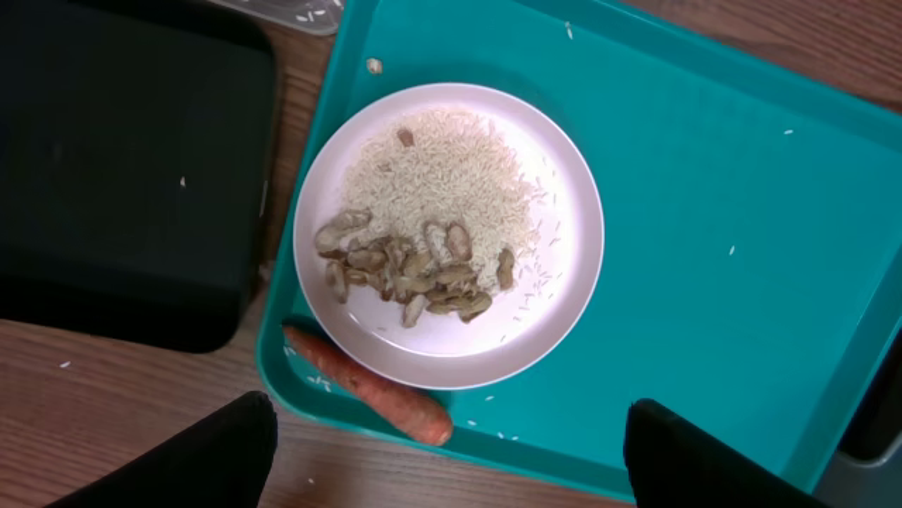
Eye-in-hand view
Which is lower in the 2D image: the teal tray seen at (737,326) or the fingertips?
the fingertips
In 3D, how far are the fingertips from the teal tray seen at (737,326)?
30.4 cm
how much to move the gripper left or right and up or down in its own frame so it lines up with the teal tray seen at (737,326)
right 20.3 cm, down 11.4 cm
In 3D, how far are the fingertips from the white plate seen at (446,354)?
21.5 cm
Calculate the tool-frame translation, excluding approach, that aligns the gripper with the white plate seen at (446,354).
left 0.3 cm, down 12.3 cm
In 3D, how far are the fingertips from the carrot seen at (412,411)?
20.9 cm
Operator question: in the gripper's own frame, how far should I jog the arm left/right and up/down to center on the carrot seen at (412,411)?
left 2.5 cm, down 14.5 cm
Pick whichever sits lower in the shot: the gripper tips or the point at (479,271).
the gripper tips
